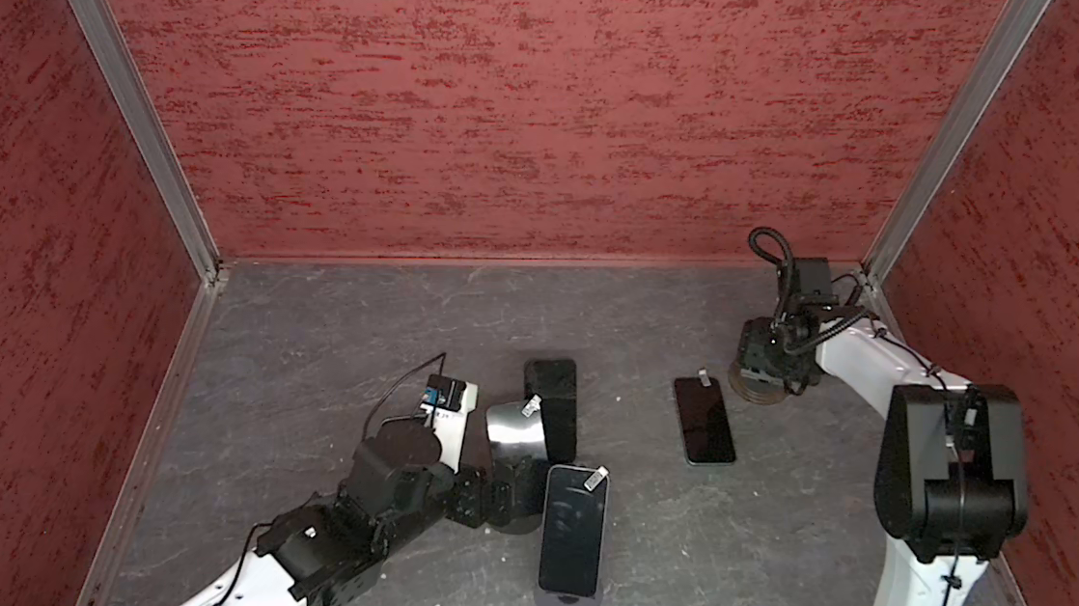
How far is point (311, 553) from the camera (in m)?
0.556
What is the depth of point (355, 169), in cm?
111.2
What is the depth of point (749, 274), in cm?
123.8
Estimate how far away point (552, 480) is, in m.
0.819
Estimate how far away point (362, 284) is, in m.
1.210
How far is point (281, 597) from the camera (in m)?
0.521
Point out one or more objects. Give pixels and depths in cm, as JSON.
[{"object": "black phone on rear stand", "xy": [557, 381], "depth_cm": 93.8}]
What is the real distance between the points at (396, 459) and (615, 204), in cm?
72.1
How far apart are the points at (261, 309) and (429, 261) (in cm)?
30.1
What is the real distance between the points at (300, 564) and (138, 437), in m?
0.657
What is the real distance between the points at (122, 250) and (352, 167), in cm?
35.5
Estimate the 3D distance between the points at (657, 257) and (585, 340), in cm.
24.6
